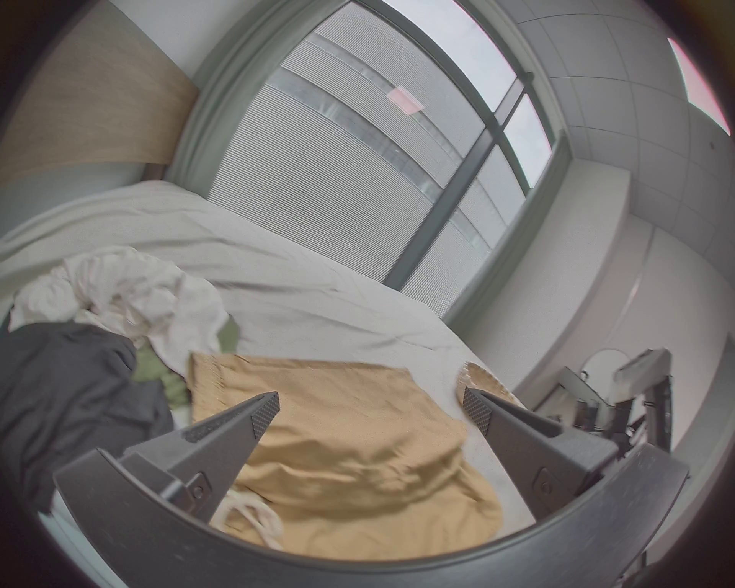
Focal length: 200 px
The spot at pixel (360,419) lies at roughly 27.9 cm from the camera.
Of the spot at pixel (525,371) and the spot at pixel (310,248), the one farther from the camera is the spot at pixel (525,371).
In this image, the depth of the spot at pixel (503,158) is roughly 128.3 cm.
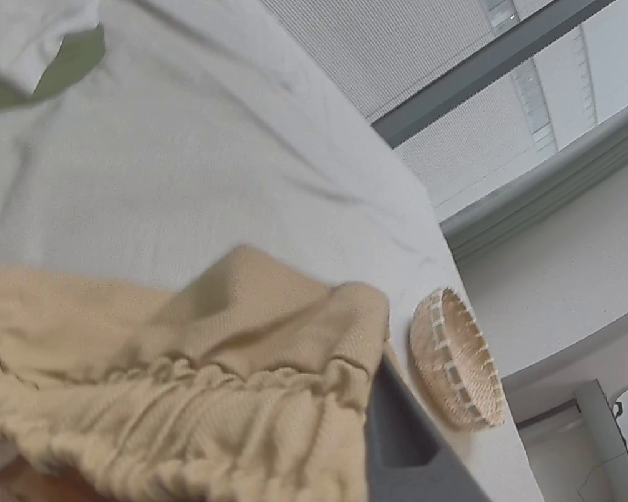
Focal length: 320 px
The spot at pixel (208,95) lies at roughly 38.1 cm from the camera.
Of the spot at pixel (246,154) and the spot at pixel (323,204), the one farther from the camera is the spot at pixel (323,204).
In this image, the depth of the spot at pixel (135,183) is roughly 25.3 cm.
